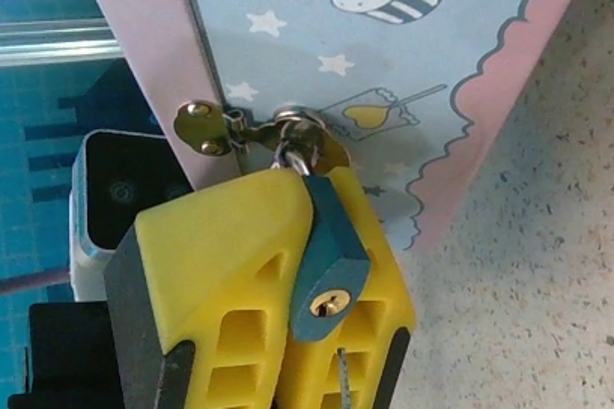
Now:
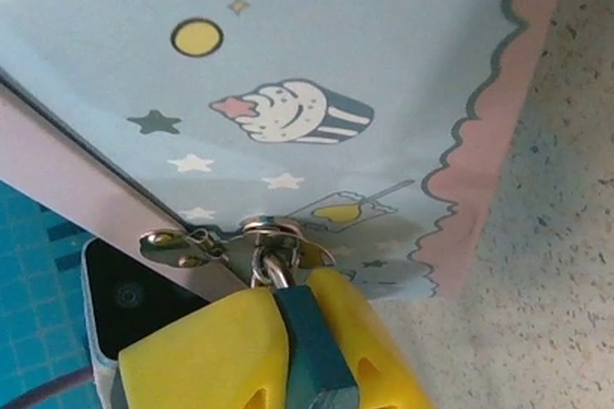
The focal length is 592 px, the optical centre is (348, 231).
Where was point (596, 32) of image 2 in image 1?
out of view
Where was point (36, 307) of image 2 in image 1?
[5, 232]
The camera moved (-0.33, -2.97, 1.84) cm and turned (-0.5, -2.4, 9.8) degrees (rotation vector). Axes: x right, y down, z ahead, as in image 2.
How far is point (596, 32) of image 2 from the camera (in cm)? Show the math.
Same point in image 1: out of view, so can't triangulate
Depth by eye: about 15.4 cm
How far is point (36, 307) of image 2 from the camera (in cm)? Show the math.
Same point in image 1: (5, 232)
Lens distortion: small
With the camera's turn undone = (5, 232) rotated by (0.5, 2.4, -9.8) degrees = (42, 282)
Parallax in y = 282 - 307 = -25 px
Pixels from centre = 282 - 231 = 51 px
Depth = (focal length * move down - pixels from centre * move ahead) / parallax = (592 * (-2.97) - 51 * 1.84) / (-25) = (-1758.24 - 93.84) / (-25) = -1852.08 / (-25) = 74.1 cm
